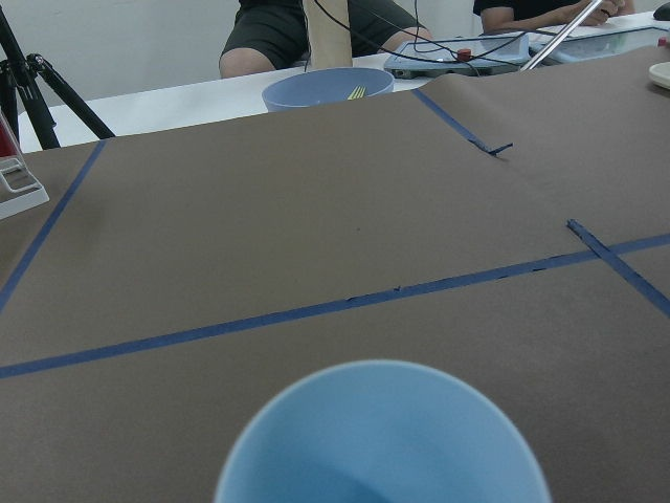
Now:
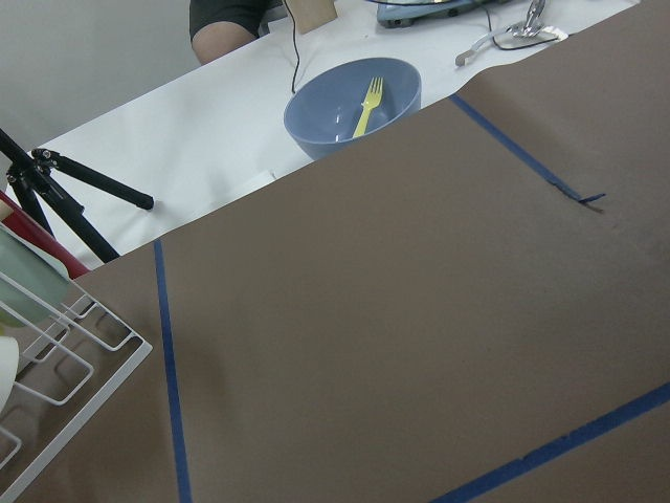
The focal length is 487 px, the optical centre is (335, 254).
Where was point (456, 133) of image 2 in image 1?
[403, 108]
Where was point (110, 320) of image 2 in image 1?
[24, 173]
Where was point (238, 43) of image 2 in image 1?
[259, 69]
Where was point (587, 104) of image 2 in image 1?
[524, 103]
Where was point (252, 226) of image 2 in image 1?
[192, 140]
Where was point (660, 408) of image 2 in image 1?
[497, 279]
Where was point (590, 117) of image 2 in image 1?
[523, 109]
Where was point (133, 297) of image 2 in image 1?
[57, 169]
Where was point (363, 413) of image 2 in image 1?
[214, 256]
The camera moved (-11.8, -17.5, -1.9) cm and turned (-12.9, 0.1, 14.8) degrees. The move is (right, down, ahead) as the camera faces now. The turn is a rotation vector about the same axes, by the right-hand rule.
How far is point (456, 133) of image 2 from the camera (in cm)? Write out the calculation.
In image 1: (403, 108)
Lens distortion: small
Without the rotation = (403, 108) rotated by (12.9, -0.1, -14.8) degrees = (350, -36)
Shift in y = -36 - 133 = -169 px
Pixels from centre = -36 - 254 = -290 px
Depth = (focal length * move down - pixels from centre * move ahead) / shift = (487 * (-17.5) - (-290) * (-1.9)) / (-169) = (-8522.5 - 551) / (-169) = -9073.5 / (-169) = 53.7 cm
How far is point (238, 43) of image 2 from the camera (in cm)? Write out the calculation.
In image 1: (259, 69)
Lens distortion: small
Without the rotation = (259, 69) rotated by (12.9, -0.1, -14.8) degrees = (184, -39)
Shift in y = -39 - 43 = -82 px
Pixels from centre = -39 - 254 = -293 px
Depth = (focal length * move down - pixels from centre * move ahead) / shift = (487 * (-17.5) - (-293) * (-1.9)) / (-82) = (-8522.5 - 556.7) / (-82) = -9079.2 / (-82) = 110.7 cm
